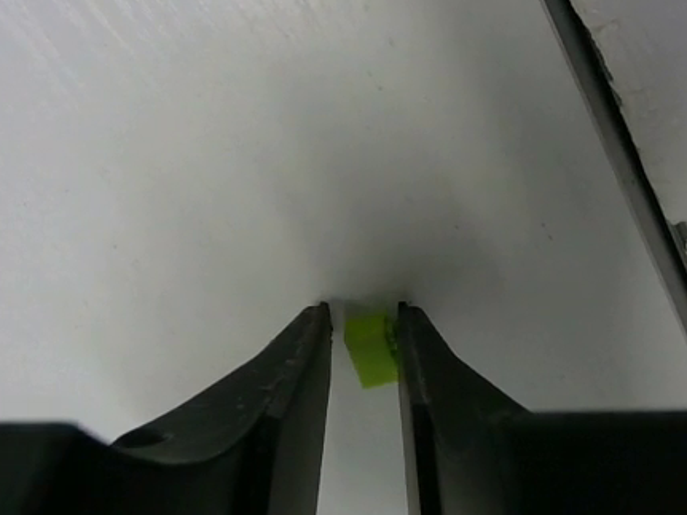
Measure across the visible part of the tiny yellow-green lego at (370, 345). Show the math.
True size ~ 1.7 cm
Opposite edges: (366, 316), (377, 386)
Size in pixels = sqrt((377 - 366)**2 + (386 - 316)**2) = 71 px
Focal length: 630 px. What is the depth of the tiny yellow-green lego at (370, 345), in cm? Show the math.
Distance from the camera = focal length * true size / size in pixels = 630 * 1.7 / 71 = 15.1 cm
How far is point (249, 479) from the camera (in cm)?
7.7
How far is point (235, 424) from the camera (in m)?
0.079
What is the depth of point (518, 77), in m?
0.123
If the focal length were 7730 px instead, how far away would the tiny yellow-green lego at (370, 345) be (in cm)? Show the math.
Distance from the camera = focal length * true size / size in pixels = 7730 * 1.7 / 71 = 185.1 cm
